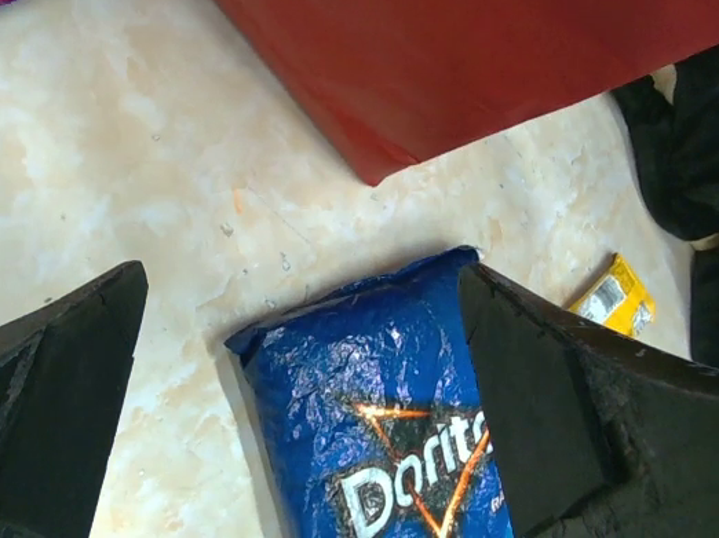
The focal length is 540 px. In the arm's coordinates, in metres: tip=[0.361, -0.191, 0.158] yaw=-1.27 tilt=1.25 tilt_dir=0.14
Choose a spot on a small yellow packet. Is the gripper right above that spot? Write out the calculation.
Small yellow packet: pixel (617, 303)
Spot straight below the gripper: (182, 330)
Offset right in the image ~ 0.331 m
Offset up in the image ~ 0.038 m
Image right, in the arm's axes = (cos(yaw), sin(yaw)) = (cos(-1.27), sin(-1.27)) = (0.296, -0.955)
Image up, in the arm's axes = (-sin(yaw), cos(yaw)) = (0.955, 0.296)
Move = offset right * image right + offset up * image up = 0.331 * (0.296, -0.955) + 0.038 * (0.955, 0.296) = (0.134, -0.305) m
Goal = tip + move = (0.361, -0.191) + (0.134, -0.305) = (0.495, -0.496) m
Length of the move = sqrt(0.134**2 + (-0.305)**2) = 0.333 m
Lined up (within 0.02 m)? 0.333 >= 0.02, so no
